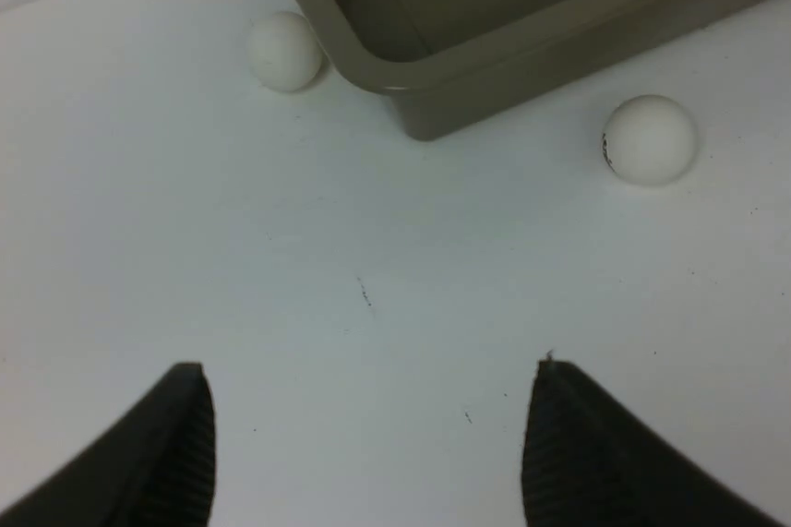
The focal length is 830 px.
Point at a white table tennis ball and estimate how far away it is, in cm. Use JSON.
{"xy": [647, 141], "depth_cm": 37.6}
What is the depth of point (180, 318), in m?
0.388
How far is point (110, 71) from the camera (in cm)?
47.2
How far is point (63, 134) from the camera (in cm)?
45.2
